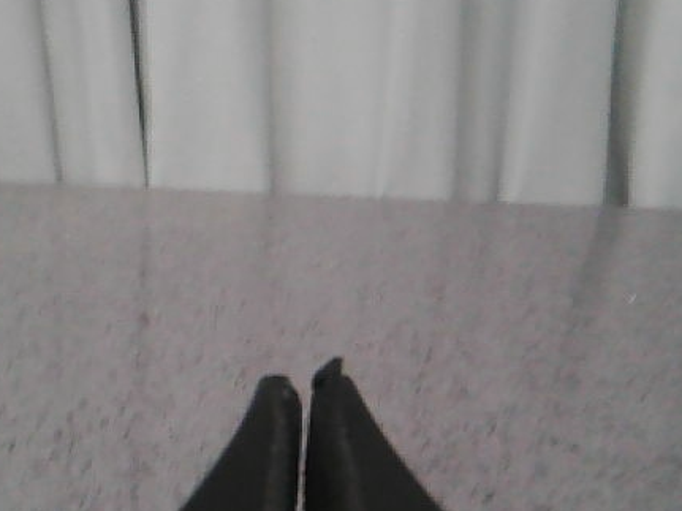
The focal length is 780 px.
Check: the spot at pixel [621, 193] nearer than 0.5 meters to camera?
a) No b) Yes
a
How far off is the spot at pixel [37, 386] from whoever took this picture?
a) 0.360 meters b) 0.146 meters c) 0.565 meters d) 0.229 meters
a
Depth to the spot at pixel [568, 124], please.
a) 0.661 meters b) 0.337 meters
a
The spot at pixel [122, 302] vs the spot at pixel [668, 211], which is nearer the lens?
a) the spot at pixel [668, 211] b) the spot at pixel [122, 302]
b
Checking: how far is the spot at pixel [353, 64] from my camera right now?
a) 0.631 meters b) 1.883 meters c) 1.090 meters d) 3.252 meters
a
